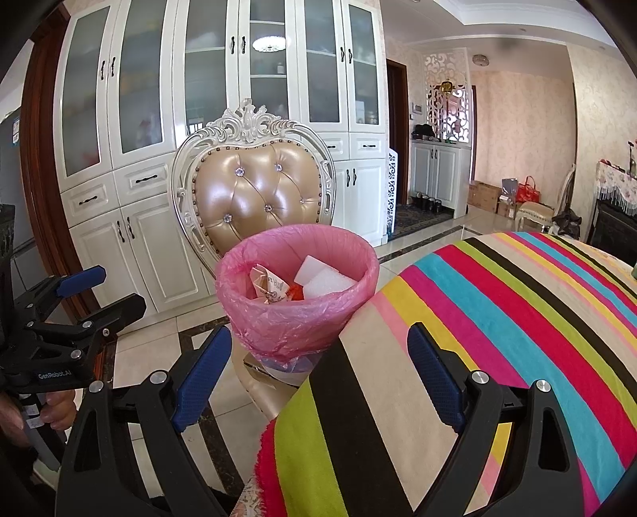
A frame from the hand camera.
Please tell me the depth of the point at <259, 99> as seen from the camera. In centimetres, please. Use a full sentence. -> The point at <259, 99> appears at a camera distance of 118.2 cm.
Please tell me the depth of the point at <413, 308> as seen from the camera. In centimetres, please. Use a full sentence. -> The point at <413, 308> appears at a camera distance of 30.7 cm.
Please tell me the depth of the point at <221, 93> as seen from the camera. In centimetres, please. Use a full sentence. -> The point at <221, 93> appears at a camera distance of 105.1 cm.
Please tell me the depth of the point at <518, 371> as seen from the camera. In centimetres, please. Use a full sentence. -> The point at <518, 371> appears at a camera distance of 18.8 cm.
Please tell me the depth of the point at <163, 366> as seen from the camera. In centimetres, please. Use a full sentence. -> The point at <163, 366> appears at a camera distance of 105.6 cm.
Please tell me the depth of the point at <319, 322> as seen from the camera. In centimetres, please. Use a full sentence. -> The point at <319, 322> appears at a camera distance of 29.1 cm.
